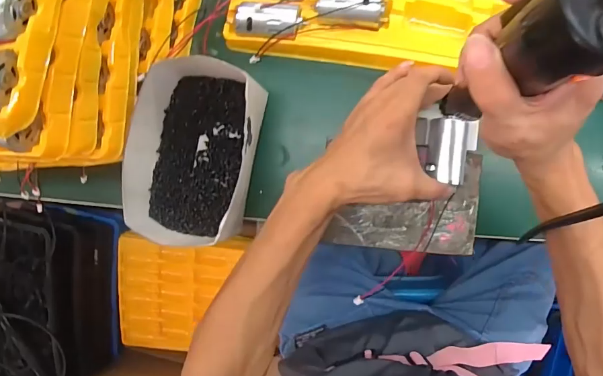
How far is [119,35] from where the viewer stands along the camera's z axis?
29.1 centimetres

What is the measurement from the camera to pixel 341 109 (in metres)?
0.394

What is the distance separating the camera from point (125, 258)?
803 mm

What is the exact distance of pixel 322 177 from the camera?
0.317 metres

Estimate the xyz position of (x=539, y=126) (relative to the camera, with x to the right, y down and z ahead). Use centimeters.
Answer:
(11.5, -3.3, 17.8)

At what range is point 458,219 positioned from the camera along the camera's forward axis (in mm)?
362

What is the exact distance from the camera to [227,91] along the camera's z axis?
37.5cm

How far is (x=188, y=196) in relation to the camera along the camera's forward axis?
0.384m

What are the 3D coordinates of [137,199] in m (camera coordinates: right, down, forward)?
(-0.153, 0.008, 0.358)

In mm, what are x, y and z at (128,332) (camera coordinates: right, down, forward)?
(-395, 296, 807)

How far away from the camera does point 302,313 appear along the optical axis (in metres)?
0.525

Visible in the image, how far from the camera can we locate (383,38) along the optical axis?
358 mm

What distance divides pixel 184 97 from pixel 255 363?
0.249m

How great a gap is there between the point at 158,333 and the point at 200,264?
191mm
